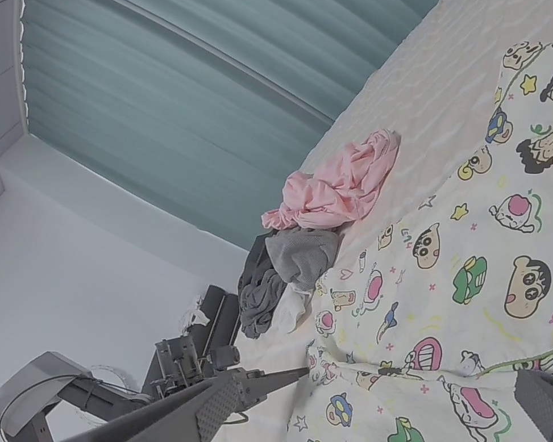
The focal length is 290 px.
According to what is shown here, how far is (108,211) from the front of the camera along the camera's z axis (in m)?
2.617

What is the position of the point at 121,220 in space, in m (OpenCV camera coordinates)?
(-1.394, -0.015, 2.617)

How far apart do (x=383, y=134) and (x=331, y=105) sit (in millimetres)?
1187

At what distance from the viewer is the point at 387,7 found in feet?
3.799

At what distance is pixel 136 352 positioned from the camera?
7.721 ft

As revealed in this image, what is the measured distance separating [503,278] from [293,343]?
1.490ft

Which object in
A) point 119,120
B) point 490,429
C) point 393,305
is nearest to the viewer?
point 490,429

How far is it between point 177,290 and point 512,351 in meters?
2.735

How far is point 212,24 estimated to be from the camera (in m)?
1.493

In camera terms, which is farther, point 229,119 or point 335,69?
point 229,119

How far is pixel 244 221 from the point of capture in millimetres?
2581

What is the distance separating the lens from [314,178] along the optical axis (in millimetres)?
636

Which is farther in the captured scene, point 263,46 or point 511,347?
point 263,46

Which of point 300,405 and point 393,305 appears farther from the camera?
point 300,405

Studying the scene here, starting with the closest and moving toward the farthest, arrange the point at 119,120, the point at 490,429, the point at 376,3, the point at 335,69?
the point at 490,429 < the point at 376,3 < the point at 335,69 < the point at 119,120

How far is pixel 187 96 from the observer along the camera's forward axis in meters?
1.851

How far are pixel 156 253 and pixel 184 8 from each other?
189.7 centimetres

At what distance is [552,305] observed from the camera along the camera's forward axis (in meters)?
0.136

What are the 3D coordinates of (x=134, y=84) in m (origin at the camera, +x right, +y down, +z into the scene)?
(-0.996, -0.897, 1.897)

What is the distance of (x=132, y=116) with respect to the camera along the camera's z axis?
6.883 ft

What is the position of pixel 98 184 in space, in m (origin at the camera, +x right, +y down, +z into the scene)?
(-1.677, -0.338, 2.676)

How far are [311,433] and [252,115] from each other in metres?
1.764

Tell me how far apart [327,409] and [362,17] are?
1.572 meters
